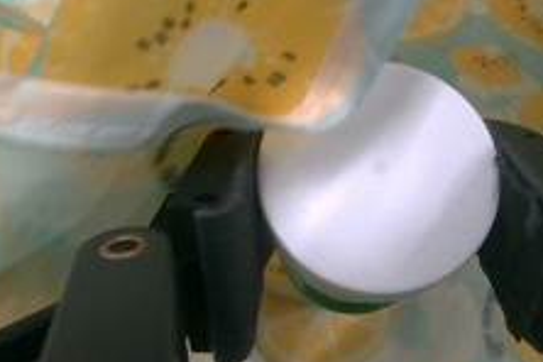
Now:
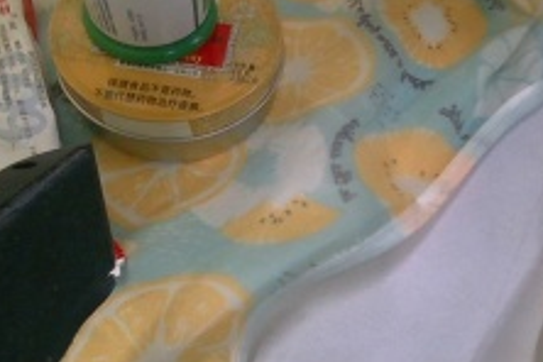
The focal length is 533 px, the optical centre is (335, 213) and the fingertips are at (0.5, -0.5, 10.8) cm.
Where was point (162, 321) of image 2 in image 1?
out of view
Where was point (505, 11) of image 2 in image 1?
out of view
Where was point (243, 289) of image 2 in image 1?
out of view
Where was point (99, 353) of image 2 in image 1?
out of view
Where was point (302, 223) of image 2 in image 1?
out of view
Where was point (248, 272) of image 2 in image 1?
out of view
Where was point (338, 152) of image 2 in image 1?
[489, 321]
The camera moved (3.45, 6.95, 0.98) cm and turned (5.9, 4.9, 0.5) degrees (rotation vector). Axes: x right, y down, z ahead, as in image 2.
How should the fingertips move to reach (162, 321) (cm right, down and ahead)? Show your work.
Match in image 1: out of view, so can't triangulate
Estimated depth ≈ 12.8 cm
Right of the camera = (x - centre x) · depth / focal length = (162 - 335) · 12.8 / 533 = -4.2 cm
Down from the camera = (y - centre y) · depth / focal length = (321 - 213) · 12.8 / 533 = 2.6 cm
Offset = (right, down, depth) - fingertips = (-4.2, 2.6, 12.8) - (0.5, -0.5, 10.8) = (-4.7, 3.1, 2.0) cm
Between the fingers? no
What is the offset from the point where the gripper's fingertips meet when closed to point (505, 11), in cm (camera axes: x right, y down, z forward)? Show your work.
Match in image 1: out of view, so can't triangulate
Estimated depth ≈ 20.5 cm
Right of the camera = (x - centre x) · depth / focal length = (505 - 335) · 20.5 / 533 = 6.5 cm
Down from the camera = (y - centre y) · depth / focal length = (11 - 213) · 20.5 / 533 = -7.8 cm
Offset = (right, down, depth) - fingertips = (6.5, -7.8, 20.5) - (0.5, -0.5, 10.8) = (6.0, -7.3, 9.7) cm
Between the fingers? no
